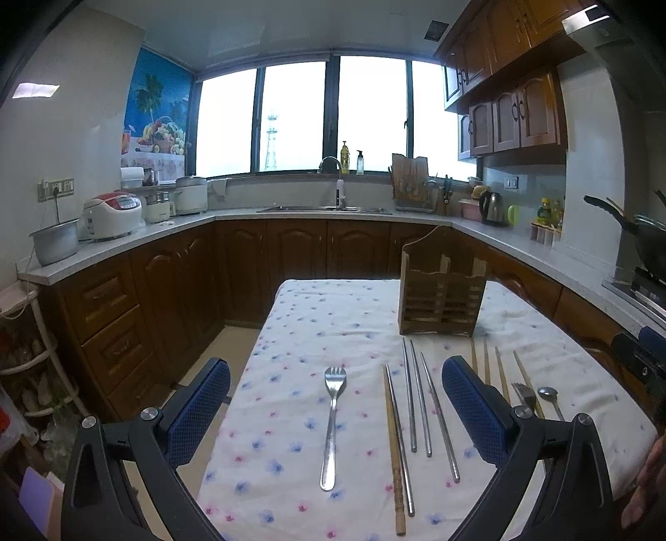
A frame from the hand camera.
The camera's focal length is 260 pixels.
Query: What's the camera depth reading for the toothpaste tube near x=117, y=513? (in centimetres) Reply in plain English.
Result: I can't tell, because I don't see any toothpaste tube.
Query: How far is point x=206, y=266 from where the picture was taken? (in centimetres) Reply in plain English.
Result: That's 140.0 centimetres.
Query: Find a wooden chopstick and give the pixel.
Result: x=393, y=453
